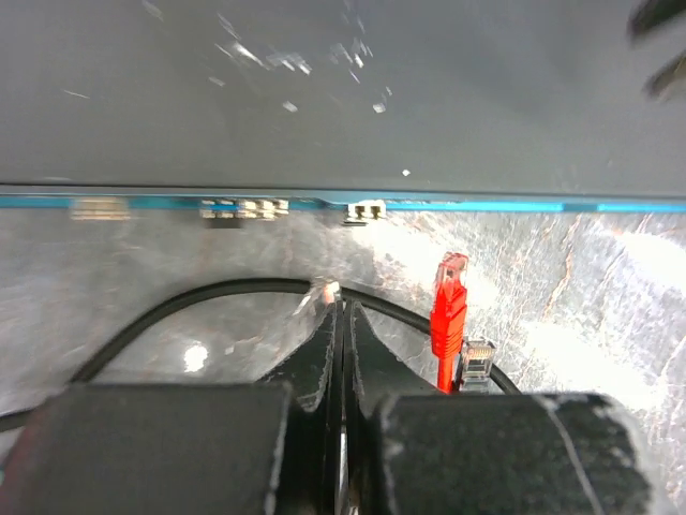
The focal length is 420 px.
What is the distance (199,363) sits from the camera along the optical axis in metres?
0.181

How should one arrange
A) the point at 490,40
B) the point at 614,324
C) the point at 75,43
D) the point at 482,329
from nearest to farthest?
the point at 75,43 < the point at 490,40 < the point at 482,329 < the point at 614,324

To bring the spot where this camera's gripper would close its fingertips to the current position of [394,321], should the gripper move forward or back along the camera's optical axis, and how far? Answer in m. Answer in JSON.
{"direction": "forward", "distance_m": 0.053}

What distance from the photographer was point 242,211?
0.150 m

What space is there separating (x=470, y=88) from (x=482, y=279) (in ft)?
0.312

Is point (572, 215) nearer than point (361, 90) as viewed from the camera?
No

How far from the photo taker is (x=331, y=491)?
7.1 cm

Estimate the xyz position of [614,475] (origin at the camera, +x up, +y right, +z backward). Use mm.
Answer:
(-16, 19, -30)

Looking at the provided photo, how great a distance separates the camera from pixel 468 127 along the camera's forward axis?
0.517ft

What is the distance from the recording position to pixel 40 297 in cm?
16.4

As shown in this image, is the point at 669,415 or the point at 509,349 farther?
the point at 669,415

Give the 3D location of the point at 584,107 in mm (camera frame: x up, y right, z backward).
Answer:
(62, 96, -170)

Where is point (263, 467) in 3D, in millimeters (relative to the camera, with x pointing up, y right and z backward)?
(-16, -6, -31)

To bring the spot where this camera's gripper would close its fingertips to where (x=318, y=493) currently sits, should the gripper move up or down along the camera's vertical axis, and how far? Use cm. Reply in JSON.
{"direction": "down", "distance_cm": 1.7}

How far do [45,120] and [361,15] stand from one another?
0.350ft

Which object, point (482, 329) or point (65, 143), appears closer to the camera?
point (65, 143)

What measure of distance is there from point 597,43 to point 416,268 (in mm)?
120

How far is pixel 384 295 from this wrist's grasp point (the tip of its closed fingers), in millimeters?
54

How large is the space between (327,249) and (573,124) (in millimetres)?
115

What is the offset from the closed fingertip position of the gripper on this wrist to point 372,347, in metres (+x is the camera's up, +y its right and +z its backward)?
(-0.003, 0.007, 0.047)

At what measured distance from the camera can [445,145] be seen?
156mm

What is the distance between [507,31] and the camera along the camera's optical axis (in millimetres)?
159

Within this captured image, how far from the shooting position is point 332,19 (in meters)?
0.143

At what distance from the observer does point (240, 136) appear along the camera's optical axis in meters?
0.138

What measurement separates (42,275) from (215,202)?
82mm

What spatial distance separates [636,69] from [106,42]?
7.90 inches

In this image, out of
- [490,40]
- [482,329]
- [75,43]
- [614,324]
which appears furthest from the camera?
[614,324]
